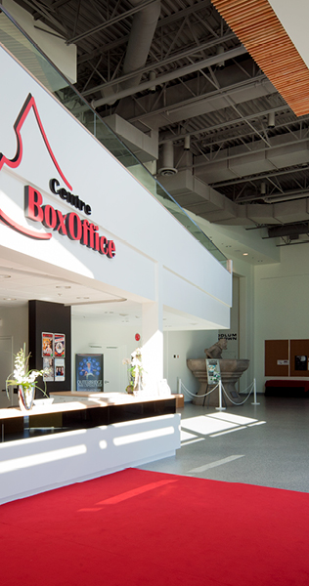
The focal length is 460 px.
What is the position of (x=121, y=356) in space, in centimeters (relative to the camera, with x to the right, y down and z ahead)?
(-107, 210, 1511)

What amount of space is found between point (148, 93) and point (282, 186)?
788 cm

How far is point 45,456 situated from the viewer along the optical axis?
528 cm

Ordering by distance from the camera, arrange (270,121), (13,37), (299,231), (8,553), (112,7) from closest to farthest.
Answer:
(8,553) → (13,37) → (112,7) → (270,121) → (299,231)

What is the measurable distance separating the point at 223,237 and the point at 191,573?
48.5 ft

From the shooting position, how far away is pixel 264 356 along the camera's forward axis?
22250 millimetres

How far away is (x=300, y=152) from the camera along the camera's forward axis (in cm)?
1204

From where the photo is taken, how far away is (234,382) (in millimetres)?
17625

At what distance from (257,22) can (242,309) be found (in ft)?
63.1

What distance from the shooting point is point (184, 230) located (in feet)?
32.6

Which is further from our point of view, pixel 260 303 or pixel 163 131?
pixel 260 303

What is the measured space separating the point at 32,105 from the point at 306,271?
19.1m

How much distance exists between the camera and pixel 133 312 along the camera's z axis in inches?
432

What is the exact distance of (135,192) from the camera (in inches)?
285

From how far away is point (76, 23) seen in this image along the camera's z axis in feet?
25.3

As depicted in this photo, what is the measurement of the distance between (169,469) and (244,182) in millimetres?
11650

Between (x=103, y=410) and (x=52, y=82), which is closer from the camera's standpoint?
(x=52, y=82)

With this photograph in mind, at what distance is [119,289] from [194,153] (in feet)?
27.0

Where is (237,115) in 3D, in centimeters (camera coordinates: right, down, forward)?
(206, -442, 1148)

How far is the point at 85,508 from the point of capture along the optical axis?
4789mm

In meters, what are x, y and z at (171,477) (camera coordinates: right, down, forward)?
(0.23, 2.53, 6.33)

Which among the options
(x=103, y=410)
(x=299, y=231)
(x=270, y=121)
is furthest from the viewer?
(x=299, y=231)
